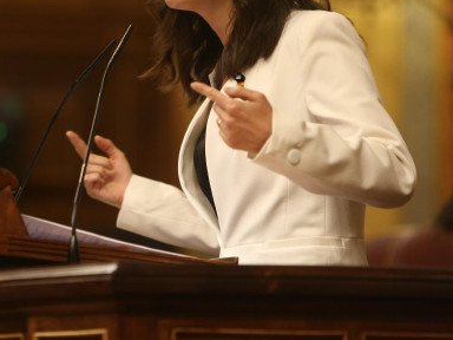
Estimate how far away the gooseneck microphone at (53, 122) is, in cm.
1032.6
